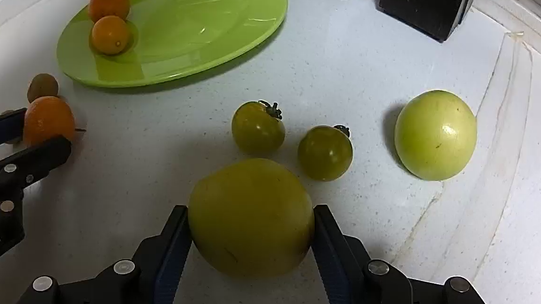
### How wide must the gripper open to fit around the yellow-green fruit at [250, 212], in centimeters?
4.5cm

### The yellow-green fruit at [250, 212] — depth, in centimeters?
Maybe 9.4cm.

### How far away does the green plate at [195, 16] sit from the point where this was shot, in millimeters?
The camera is 253mm from the green plate at [195, 16].

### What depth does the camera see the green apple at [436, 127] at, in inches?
Around 4.9in.

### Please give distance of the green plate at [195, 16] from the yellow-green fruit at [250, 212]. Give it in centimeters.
It comes to 21.5cm.

